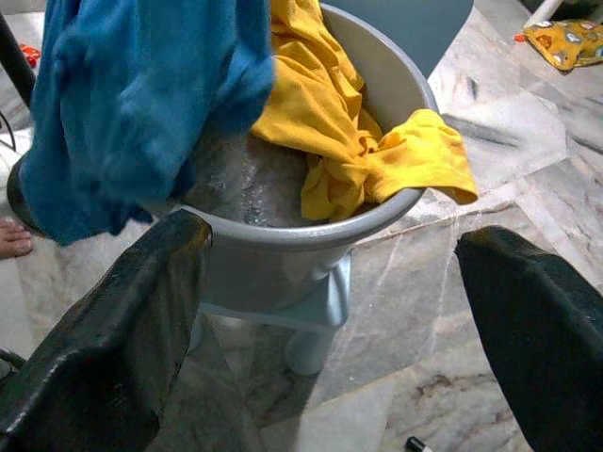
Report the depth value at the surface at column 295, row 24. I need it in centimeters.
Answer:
37.5
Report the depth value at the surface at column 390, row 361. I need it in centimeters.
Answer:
86.0
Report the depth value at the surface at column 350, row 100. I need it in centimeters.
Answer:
44.0
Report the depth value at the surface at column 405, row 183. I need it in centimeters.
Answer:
33.0
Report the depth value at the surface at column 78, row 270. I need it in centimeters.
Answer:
84.7
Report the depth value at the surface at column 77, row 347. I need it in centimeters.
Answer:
5.5
